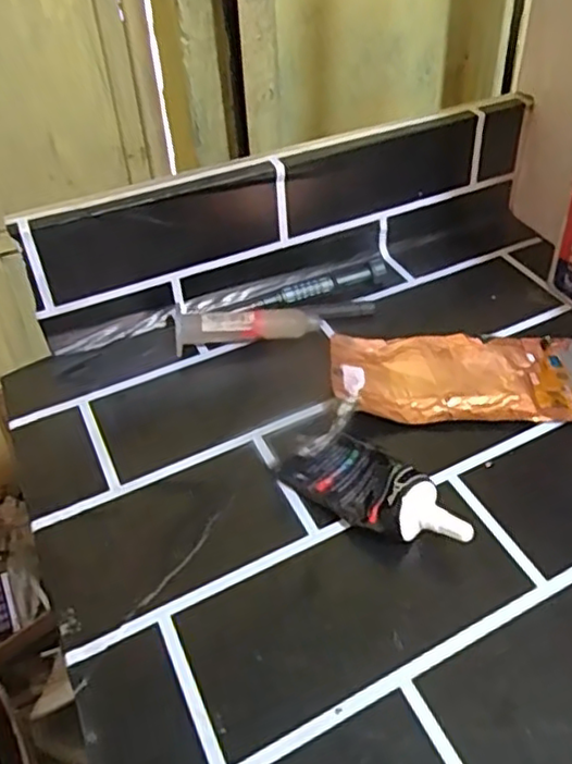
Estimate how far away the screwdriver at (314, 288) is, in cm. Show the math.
Edges: (241, 307), (380, 259)
Real span across the line of sight ≈ 9.7 cm
Apparent span = √((380 − 241)² + (307 − 259)²) = 147 px
Focal length ≈ 700 px
Distance from the camera = focal length × real span ÷ apparent span = 700 × 9.7 ÷ 147 = 46.2 cm
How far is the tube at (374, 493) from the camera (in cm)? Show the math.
Edges: (297, 450), (469, 541)
Real span across the line of sight ≈ 9.3 cm
Apparent span = √((469 − 297)² + (541 − 450)²) = 195 px
Distance from the camera = focal length × real span ÷ apparent span = 700 × 9.3 ÷ 195 = 33.4 cm
